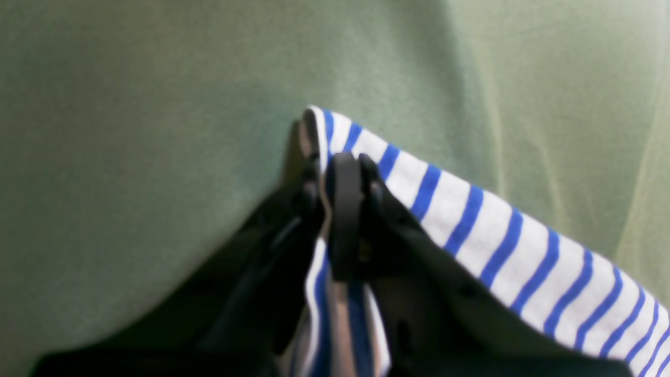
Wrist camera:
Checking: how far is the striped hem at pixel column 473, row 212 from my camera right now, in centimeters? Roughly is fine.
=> approx. 13 cm
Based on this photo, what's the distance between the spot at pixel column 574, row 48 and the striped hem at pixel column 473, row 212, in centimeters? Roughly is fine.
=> approx. 12 cm
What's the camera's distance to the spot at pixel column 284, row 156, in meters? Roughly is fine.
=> approx. 0.12 m
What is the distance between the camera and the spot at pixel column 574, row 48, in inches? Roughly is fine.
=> approx. 6 in
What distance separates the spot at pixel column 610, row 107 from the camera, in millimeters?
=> approx. 164 mm
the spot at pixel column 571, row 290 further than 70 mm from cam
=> yes
